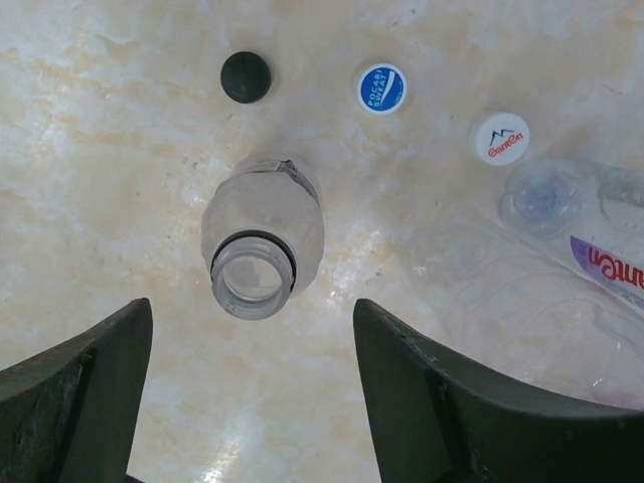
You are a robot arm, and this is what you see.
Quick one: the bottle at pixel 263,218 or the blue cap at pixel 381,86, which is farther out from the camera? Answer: blue cap
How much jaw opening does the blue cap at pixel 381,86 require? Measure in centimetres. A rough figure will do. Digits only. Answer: 3
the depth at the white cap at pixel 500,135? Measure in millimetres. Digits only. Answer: 258
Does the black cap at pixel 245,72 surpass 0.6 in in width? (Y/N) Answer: Y.
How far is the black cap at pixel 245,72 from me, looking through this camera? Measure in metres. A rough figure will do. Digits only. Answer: 0.26
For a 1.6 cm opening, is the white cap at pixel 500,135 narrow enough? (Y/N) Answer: N.
